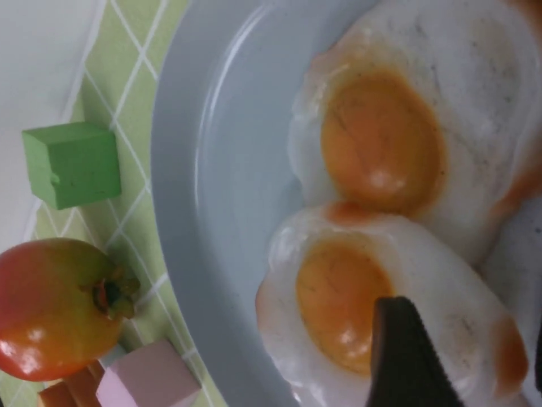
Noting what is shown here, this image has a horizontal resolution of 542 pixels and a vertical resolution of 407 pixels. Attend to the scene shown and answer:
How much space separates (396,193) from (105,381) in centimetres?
19.9

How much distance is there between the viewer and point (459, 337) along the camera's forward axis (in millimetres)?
118

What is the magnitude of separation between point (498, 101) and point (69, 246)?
0.764ft

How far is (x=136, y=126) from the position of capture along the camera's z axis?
0.248 metres

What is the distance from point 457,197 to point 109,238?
9.06 inches

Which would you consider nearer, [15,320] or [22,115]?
[15,320]

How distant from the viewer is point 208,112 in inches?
7.62

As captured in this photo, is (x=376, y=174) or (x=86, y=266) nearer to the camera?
(x=376, y=174)

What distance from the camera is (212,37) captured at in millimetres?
171

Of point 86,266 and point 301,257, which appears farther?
point 86,266

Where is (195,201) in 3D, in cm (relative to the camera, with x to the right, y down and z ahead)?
(-3.2, -0.1, 21.5)

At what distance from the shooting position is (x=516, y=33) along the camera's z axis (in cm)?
10.5

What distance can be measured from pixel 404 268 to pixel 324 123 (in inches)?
1.86

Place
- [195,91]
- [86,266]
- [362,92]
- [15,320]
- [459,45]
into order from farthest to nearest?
[86,266] → [15,320] → [195,91] → [362,92] → [459,45]

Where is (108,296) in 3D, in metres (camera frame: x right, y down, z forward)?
(-0.087, 0.050, 0.275)

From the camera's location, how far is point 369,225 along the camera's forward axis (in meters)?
0.137

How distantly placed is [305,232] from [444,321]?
51 mm

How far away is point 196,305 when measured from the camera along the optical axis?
22.0 cm

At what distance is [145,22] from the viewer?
0.219 metres

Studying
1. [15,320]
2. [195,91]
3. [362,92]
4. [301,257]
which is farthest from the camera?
[15,320]

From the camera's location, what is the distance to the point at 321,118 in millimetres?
148

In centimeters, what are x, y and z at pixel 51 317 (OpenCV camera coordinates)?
(-10.9, 5.6, 25.4)

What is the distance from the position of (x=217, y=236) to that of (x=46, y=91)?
141 millimetres
